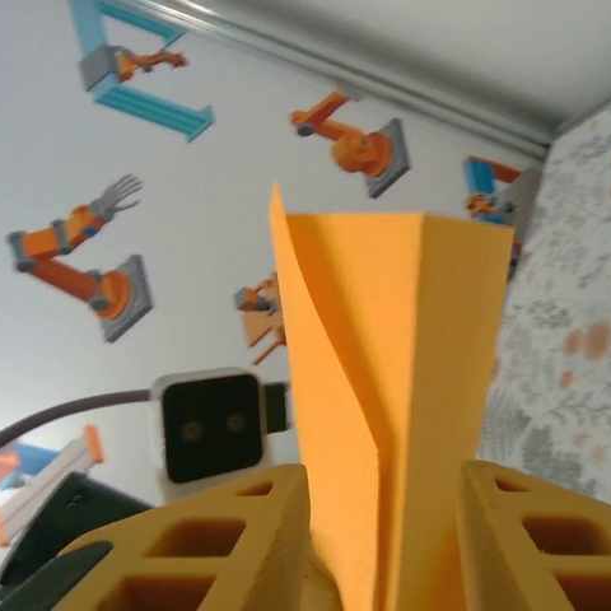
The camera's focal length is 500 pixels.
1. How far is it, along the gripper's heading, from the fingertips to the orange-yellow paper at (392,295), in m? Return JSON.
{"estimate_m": 0.037}
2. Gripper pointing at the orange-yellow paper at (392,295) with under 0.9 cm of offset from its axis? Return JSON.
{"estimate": false}
